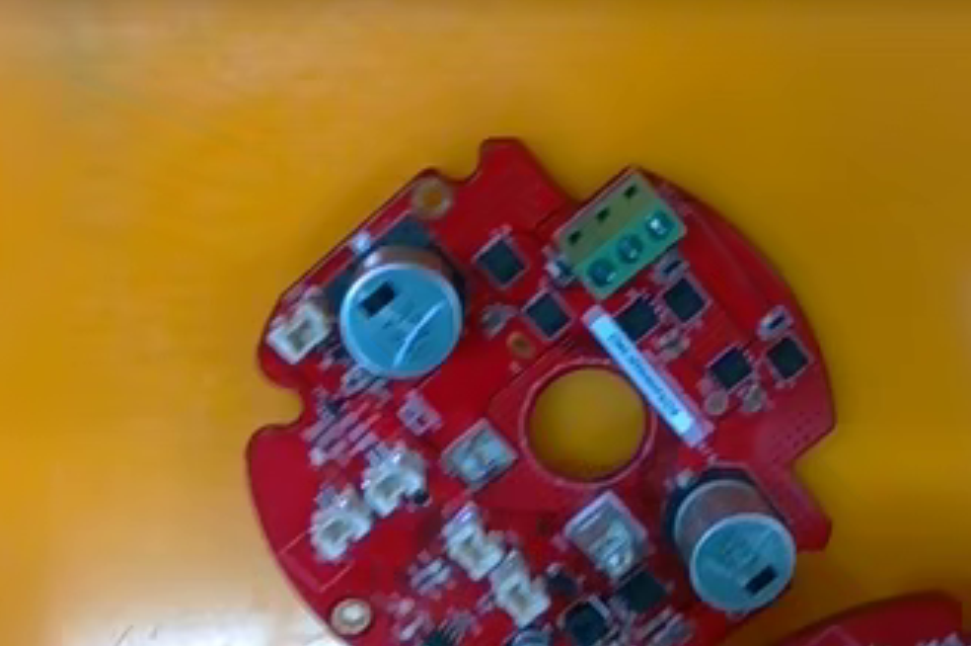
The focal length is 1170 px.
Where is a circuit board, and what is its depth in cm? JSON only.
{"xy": [412, 496], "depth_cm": 18.4}
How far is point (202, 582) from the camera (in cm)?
20.4
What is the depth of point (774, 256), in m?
0.175
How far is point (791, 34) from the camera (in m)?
0.160
